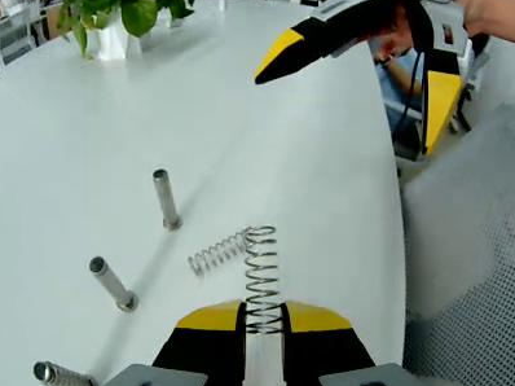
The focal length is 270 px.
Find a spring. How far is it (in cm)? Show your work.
Position in the image: (233, 245)
Edges: (192, 267), (244, 240)
Apparent size = √((244 − 192)² + (267 − 240)²) = 59 px
Physical size ≈ 4.8 cm
Distance from the camera = focal length × physical size / apparent size = 270 × 4.8 / 59 = 22.0 cm
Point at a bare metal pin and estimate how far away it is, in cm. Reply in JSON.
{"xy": [172, 222], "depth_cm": 22.3}
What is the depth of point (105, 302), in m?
0.170
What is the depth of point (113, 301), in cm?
17.2
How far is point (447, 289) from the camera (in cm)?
18.4
